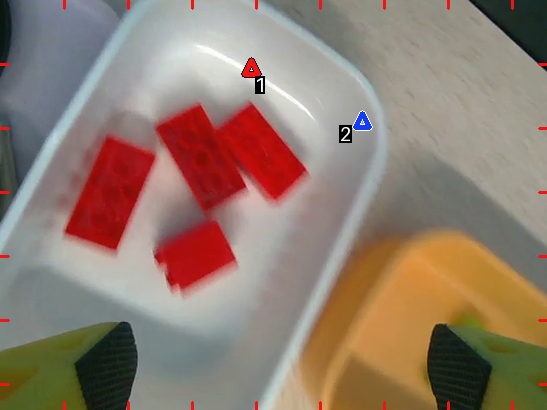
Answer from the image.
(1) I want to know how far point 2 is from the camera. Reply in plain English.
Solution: Point 2 sits about 0.256 m away.
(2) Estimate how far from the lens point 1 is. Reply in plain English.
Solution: Close to 0.276 m.
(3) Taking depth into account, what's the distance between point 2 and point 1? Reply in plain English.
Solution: Estimated: 0.084 m.
